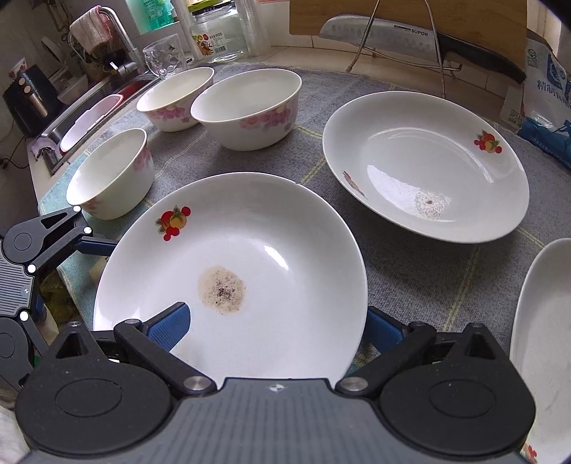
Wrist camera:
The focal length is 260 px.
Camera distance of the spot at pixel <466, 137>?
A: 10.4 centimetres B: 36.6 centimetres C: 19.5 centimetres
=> C
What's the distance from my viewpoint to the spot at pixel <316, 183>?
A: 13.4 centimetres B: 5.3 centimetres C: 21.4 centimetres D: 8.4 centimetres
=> C
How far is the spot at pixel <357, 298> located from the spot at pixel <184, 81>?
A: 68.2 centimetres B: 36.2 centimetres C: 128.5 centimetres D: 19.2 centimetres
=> B
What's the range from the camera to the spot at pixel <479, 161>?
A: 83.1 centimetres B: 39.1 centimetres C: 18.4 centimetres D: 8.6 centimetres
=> C
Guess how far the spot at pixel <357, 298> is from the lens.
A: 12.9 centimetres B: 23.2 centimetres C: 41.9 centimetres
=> A
